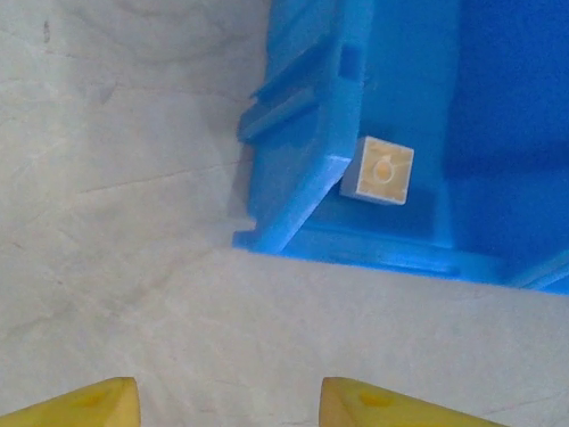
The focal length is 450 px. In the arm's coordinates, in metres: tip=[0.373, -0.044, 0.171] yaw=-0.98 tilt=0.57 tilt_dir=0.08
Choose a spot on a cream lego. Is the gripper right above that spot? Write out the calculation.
Cream lego: pixel (378, 171)
Spot straight below the gripper: (143, 308)
Offset right in the picture ≈ 0.125 m
Offset up in the picture ≈ 0.074 m
Picture right, in the arm's axes = (cos(yaw), sin(yaw)) = (cos(-0.98), sin(-0.98)) = (0.557, -0.830)
Picture up, in the arm's axes = (-sin(yaw), cos(yaw)) = (0.830, 0.557)
Move = offset right × picture right + offset up × picture up = 0.125 × (0.557, -0.830) + 0.074 × (0.830, 0.557) = (0.131, -0.063) m
Goal = tip + move = (0.373, -0.044) + (0.131, -0.063) = (0.504, -0.107) m
Length of the move = √(0.131² + (-0.063)²) = 0.145 m
Lined up (within 0.02 m)? 0.145 ≥ 0.02, so no
